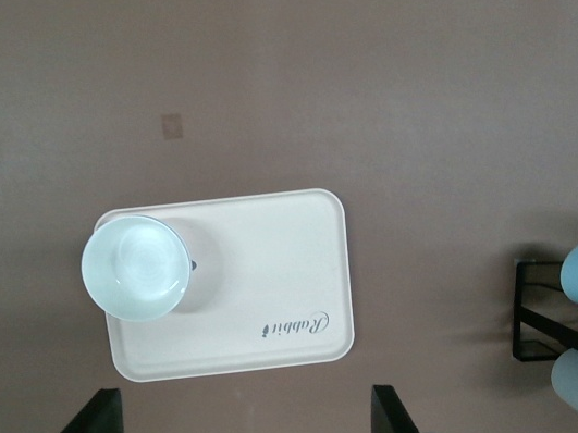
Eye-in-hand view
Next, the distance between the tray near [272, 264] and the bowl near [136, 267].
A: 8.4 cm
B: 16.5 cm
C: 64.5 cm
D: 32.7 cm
B
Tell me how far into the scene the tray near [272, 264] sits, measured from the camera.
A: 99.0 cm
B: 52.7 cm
B
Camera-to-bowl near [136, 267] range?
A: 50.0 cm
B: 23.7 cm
A
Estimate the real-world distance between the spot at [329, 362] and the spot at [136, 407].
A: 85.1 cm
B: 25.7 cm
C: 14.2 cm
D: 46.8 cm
B
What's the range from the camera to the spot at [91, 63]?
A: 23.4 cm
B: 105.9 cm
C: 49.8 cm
C
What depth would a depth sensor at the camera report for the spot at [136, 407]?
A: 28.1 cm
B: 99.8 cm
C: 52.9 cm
C
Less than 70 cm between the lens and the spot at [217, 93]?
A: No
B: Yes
B
